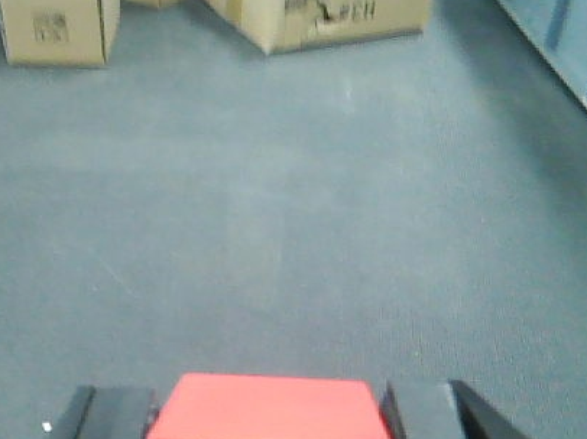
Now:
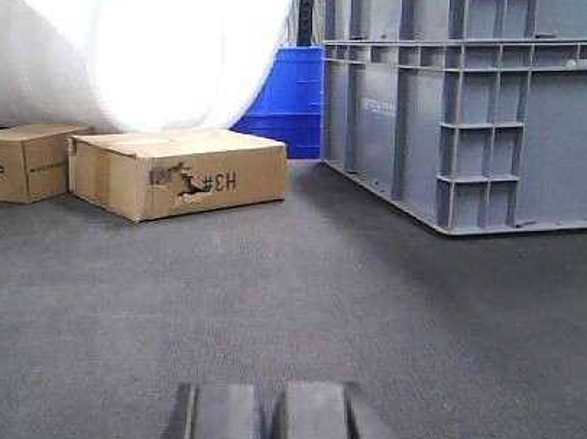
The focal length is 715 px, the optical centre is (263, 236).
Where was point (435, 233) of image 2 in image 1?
[582, 109]
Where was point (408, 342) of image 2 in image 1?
[526, 267]
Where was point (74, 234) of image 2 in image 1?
[205, 65]
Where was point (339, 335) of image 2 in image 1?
[457, 247]
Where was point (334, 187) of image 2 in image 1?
[481, 12]
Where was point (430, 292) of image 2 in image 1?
[560, 198]
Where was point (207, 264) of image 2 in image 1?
[335, 127]
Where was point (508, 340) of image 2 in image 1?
out of view
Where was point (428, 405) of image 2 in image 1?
[533, 353]
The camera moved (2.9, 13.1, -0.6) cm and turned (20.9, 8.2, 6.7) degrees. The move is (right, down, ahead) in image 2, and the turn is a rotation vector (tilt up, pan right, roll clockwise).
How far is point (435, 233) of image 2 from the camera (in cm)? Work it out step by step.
In image 1: (582, 109)
Lens distortion: small
With the camera's turn undone = (582, 109) rotated by (-20.9, -8.2, -6.7) degrees = (463, 343)
Disparity in y = 343 - 233 = 110 px
Pixels from centre = 343 - 236 = 107 px
Depth = (focal length × move down - pixels from centre × move ahead) / disparity = (715 × 13.1 - 107 × (-0.6)) / 110 = (9366.5 - (-64.2)) / 110 = 9430.7 / 110 = 85.7 cm
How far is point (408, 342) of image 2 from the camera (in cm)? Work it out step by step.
In image 1: (526, 267)
Lens distortion: small
With the camera's turn undone = (526, 267) rotated by (-20.9, -8.2, -6.7) degrees = (447, 510)
Disparity in y = 510 - 342 = 168 px
Pixels from centre = 510 - 236 = 274 px
Depth = (focal length × move down - pixels from centre × move ahead) / disparity = (715 × 13.1 - 274 × (-0.6)) / 168 = (9366.5 - (-164.4)) / 168 = 9530.9 / 168 = 56.7 cm
